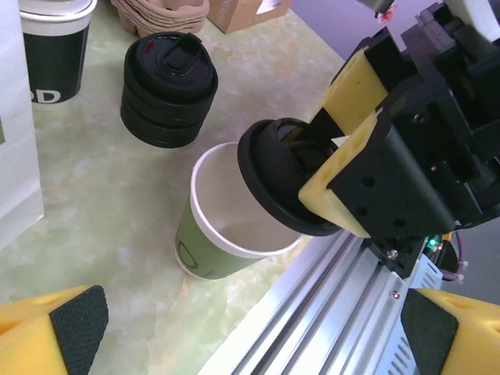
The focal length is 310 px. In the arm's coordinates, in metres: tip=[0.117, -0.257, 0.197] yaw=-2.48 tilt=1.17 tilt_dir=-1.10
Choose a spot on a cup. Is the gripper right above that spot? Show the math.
Cup: at (55, 25)
Going straight down, the gripper lands at: (151, 352)
Gap right in the picture ≈ -0.127 m
Gap up in the picture ≈ 0.192 m
Picture right, in the arm's axes = (cos(yaw), sin(yaw)) = (cos(-2.48), sin(-2.48)) = (-0.789, -0.614)
Picture up, in the arm's axes = (-sin(yaw), cos(yaw)) = (0.614, -0.789)
Move = gap right · picture right + gap up · picture up = -0.127 · (-0.789, -0.614) + 0.192 · (0.614, -0.789) = (0.218, -0.074) m
Target = tip + move = (0.117, -0.257) + (0.218, -0.074) = (0.335, -0.331) m
Distance to move = √(0.218² + (-0.074)²) = 0.230 m
Lined up (within 0.02 m)? 0.230 ≥ 0.02, so no
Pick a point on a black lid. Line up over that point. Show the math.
Black lid: at (276, 163)
Going straight down, the gripper lands at: (151, 352)
Gap right in the picture ≈ 0.027 m
Gap up in the picture ≈ 0.080 m
Picture right, in the arm's axes = (cos(yaw), sin(yaw)) = (cos(-2.48), sin(-2.48)) = (-0.789, -0.614)
Picture up, in the arm's axes = (-sin(yaw), cos(yaw)) = (0.614, -0.789)
Move = gap right · picture right + gap up · picture up = 0.027 · (-0.789, -0.614) + 0.080 · (0.614, -0.789) = (0.028, -0.080) m
Target = tip + move = (0.117, -0.257) + (0.028, -0.080) = (0.145, -0.337) m
Distance to move = √(0.028² + (-0.080)²) = 0.085 m
Lined up before moving (within 0.02 m)? 0.085 ≥ 0.02, so no
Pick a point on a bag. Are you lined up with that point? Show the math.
Bag: at (21, 203)
Going straight down, the gripper lands at: (151, 352)
Gap right in the picture ≈ -0.110 m
Gap up in the picture ≈ 0.077 m
Picture right, in the arm's axes = (cos(yaw), sin(yaw)) = (cos(-2.48), sin(-2.48)) = (-0.789, -0.614)
Picture up, in the arm's axes = (-sin(yaw), cos(yaw)) = (0.614, -0.789)
Move = gap right · picture right + gap up · picture up = -0.110 · (-0.789, -0.614) + 0.077 · (0.614, -0.789) = (0.134, 0.007) m
Target = tip + move = (0.117, -0.257) + (0.134, 0.007) = (0.251, -0.250) m
Distance to move = √(0.134² + 0.007²) = 0.134 m
Lined up (within 0.02 m)? 0.134 ≥ 0.02, so no
